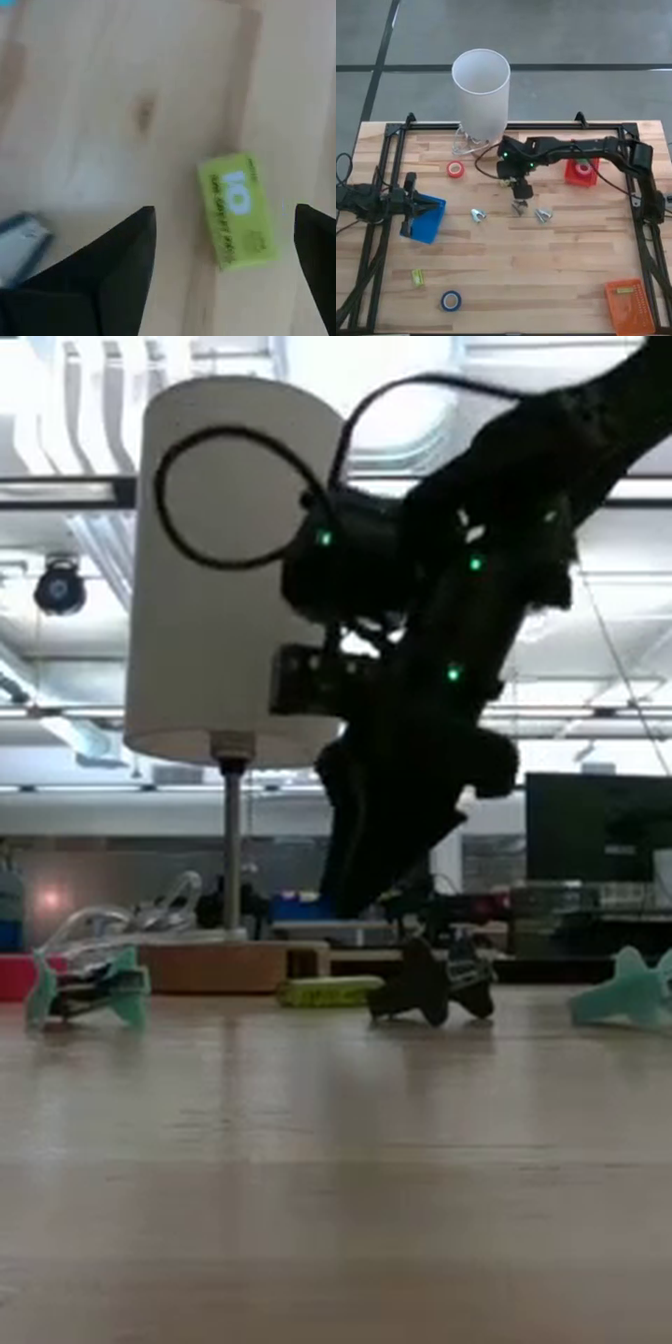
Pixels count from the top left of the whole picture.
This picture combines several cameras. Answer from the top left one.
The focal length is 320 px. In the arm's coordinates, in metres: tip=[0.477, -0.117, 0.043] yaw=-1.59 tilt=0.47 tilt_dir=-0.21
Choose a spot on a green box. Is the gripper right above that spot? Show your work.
Green box: at (236, 223)
Spot straight below the gripper: (219, 218)
Gap right in the image ≈ 0.008 m
Gap up in the image ≈ -0.002 m
Image right, in the arm's axes = (cos(yaw), sin(yaw)) = (cos(-1.59), sin(-1.59)) = (-0.019, -1.000)
Image up, in the arm's axes = (-sin(yaw), cos(yaw)) = (1.000, -0.019)
Move = gap right × image right + gap up × image up = 0.008 × (-0.019, -1.000) + (-0.002) × (1.000, -0.019) = (-0.002, -0.008) m
Goal = tip + move = (0.477, -0.117) + (-0.002, -0.008) = (0.475, -0.125) m
Length of the move = √((-0.002)² + (-0.008)²) = 0.008 m
Lined up (within 0.02 m)? 0.008 < 0.02, so yes
